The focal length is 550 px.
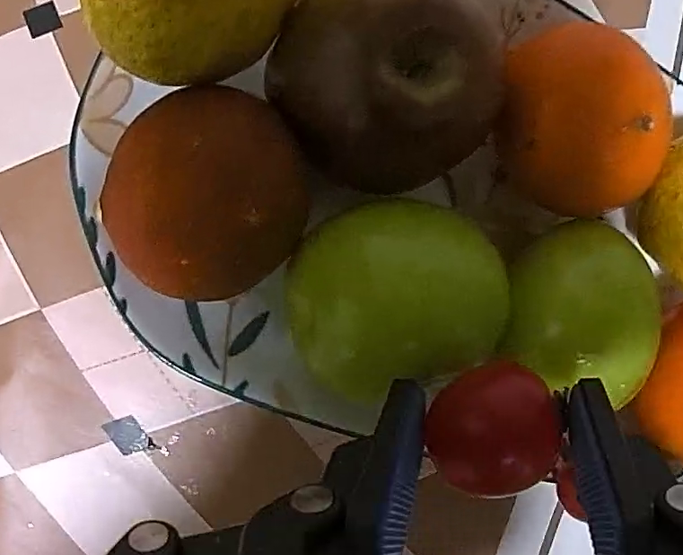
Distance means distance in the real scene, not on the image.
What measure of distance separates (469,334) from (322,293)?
3.7 cm

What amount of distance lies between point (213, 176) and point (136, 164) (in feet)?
0.062

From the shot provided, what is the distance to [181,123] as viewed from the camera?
0.118 m

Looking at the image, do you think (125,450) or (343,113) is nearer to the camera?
(343,113)

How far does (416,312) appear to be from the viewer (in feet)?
0.409

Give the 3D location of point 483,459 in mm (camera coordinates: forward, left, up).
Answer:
(107, -28, -38)

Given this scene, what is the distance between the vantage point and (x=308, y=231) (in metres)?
0.150

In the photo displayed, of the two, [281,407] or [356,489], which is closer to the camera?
[356,489]

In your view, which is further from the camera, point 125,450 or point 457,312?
point 125,450

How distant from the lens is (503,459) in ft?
0.348

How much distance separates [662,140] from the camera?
0.144 m

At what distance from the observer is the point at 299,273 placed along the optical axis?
0.135 meters

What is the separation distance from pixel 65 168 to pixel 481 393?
149 mm

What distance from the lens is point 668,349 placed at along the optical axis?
0.160 m

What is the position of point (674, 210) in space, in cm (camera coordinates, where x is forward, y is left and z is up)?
(15.2, -10.6, 2.1)

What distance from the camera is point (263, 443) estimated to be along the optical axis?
0.592 ft

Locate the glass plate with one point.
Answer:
[157,331]

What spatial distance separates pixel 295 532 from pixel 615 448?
54 mm
